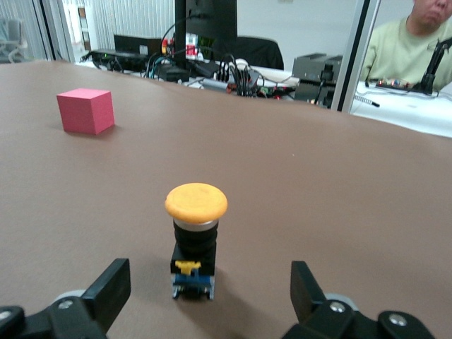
1. is the gripper right of the pink cube
Yes
2. What's the approach-axis offset to the pink cube from the fingertips? No need to be exact.
27 cm
3. Check the wrist cam and decide if the hand goes up or down to aim at the pink cube.
Up
